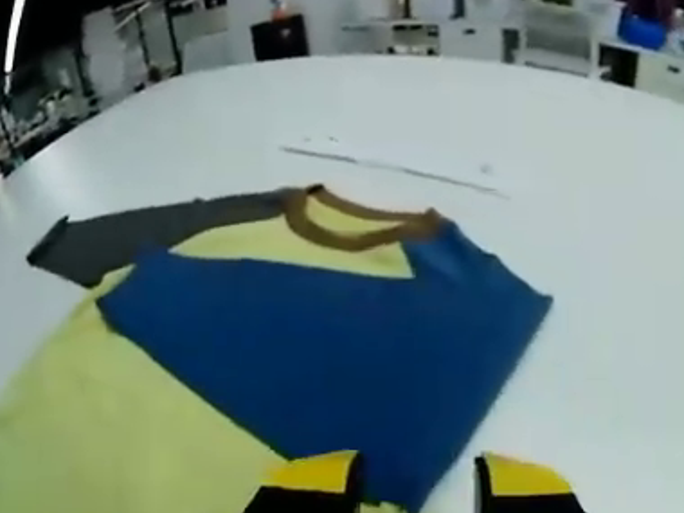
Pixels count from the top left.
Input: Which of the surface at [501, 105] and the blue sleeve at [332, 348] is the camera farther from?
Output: The surface at [501, 105]
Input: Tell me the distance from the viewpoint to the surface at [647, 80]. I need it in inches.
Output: Around 52.7 in
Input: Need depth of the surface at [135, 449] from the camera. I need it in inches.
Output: Around 6.9 in
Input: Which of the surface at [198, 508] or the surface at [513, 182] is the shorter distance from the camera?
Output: The surface at [198, 508]
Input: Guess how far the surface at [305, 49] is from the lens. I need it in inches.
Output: Around 97.4 in
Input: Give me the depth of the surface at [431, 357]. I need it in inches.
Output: Around 7.5 in
